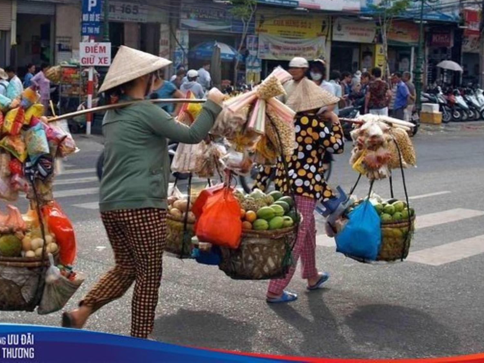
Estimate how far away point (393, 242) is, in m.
6.812
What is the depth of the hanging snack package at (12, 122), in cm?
527.7
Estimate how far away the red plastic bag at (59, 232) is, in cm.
541.8
